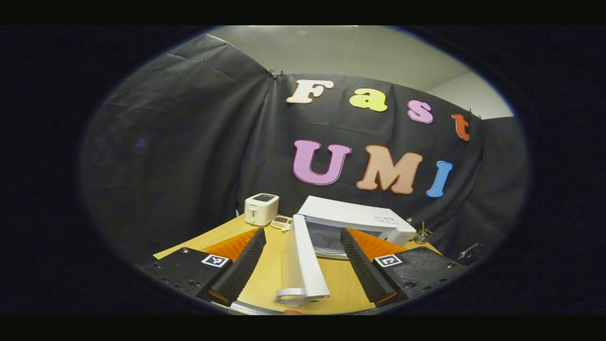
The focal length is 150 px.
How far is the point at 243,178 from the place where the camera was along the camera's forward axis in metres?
0.875

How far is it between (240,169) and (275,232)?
47.7cm

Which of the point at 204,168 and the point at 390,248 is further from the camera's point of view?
the point at 204,168

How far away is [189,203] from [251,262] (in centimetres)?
76.9

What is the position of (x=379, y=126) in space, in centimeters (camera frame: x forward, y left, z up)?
(73.4, -42.6, 29.4)

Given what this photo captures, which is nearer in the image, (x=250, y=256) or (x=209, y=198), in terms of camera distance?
(x=250, y=256)

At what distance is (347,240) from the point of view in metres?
0.130

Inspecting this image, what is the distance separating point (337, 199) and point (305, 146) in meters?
0.375

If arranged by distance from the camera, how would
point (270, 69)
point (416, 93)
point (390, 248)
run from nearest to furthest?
point (390, 248) → point (416, 93) → point (270, 69)

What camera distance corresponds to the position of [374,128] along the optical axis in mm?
741

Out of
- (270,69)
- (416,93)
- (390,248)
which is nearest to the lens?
(390,248)

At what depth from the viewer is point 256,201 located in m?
0.702

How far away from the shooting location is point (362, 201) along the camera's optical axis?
2.553ft

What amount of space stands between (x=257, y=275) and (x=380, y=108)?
1.061 meters

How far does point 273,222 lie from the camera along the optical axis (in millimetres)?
776

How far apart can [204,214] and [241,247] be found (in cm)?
83.1

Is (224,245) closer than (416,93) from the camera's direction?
Yes

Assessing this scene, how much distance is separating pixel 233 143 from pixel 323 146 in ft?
1.691

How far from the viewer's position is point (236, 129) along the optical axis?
30.81 inches

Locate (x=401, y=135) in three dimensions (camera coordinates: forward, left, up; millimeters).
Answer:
(711, -561, 245)

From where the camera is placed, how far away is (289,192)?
2.775 ft

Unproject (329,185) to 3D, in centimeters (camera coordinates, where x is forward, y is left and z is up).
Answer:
(80.3, -13.9, -7.7)

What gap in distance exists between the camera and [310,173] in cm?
81.8
